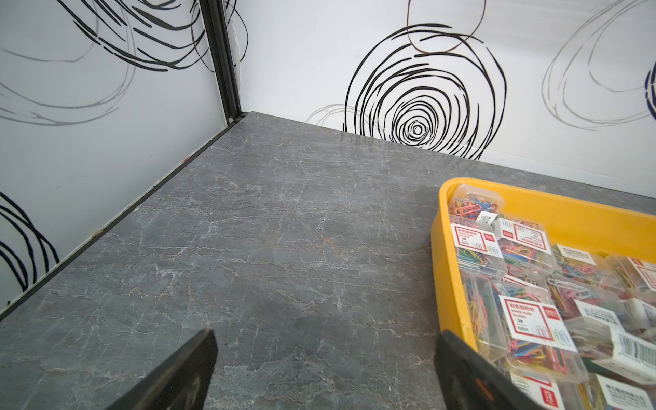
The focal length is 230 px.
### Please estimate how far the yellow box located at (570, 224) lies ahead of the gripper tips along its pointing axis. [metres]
Roughly 0.19 m.

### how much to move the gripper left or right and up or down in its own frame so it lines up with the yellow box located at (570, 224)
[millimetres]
Move 314 mm to the right and 63 mm down.

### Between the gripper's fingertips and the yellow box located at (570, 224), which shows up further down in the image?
The gripper's fingertips are further down in the image.

